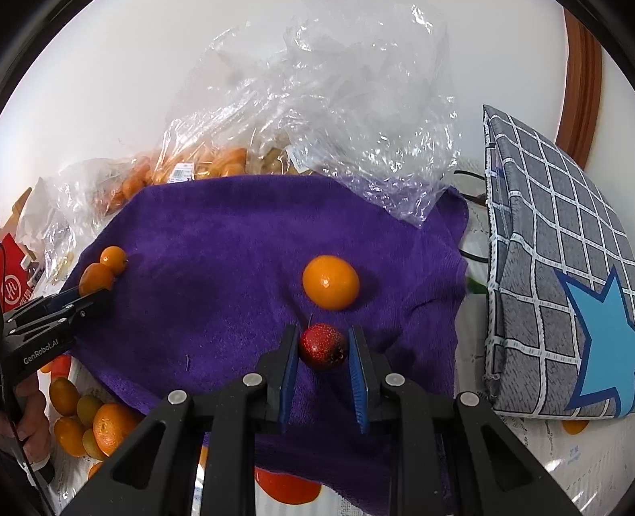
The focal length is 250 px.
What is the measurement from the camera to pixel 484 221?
0.675ft

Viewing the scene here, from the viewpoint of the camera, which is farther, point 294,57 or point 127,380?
point 294,57

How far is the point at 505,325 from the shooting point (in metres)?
0.112

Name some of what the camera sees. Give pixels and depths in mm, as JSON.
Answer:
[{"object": "red fruit", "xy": [323, 345], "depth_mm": 105}]

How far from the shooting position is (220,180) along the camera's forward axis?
0.230 metres

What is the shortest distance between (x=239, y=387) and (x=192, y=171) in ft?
0.952

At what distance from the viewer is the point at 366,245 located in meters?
0.188

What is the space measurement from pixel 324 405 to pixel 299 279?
0.087 metres

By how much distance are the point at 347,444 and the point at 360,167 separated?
0.642ft

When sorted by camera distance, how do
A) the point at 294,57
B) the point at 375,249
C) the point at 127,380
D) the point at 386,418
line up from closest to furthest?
the point at 386,418 < the point at 127,380 < the point at 375,249 < the point at 294,57

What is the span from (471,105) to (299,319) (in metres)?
0.400

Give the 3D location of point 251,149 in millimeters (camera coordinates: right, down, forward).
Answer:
(-81, -135, 278)

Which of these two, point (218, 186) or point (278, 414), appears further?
point (218, 186)

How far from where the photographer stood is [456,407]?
0.058 meters

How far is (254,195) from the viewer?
0.226 m

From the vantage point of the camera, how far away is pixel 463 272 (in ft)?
0.358

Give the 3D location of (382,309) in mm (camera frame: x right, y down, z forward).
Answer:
(41, 32, 149)

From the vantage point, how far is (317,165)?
0.213 m
